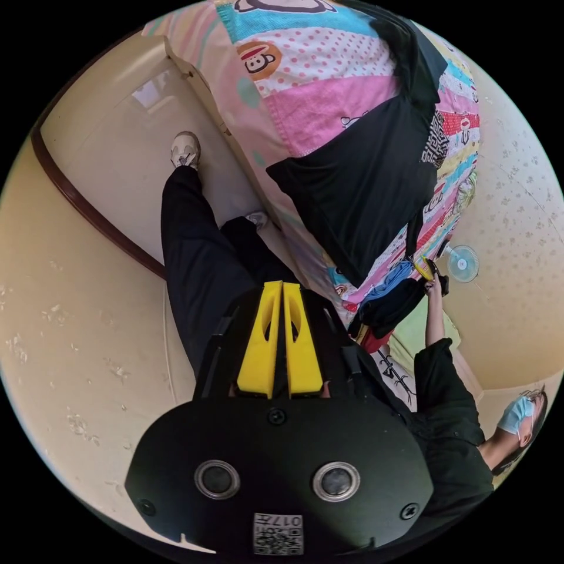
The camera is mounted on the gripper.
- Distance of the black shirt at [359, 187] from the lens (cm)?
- 24.2 cm.
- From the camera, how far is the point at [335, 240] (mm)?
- 323 mm.
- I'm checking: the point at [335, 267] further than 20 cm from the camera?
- Yes.
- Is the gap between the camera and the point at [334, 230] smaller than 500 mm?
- Yes.
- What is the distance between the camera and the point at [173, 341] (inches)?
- 20.2 in.
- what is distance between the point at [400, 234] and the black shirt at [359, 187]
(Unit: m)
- 0.386 m.
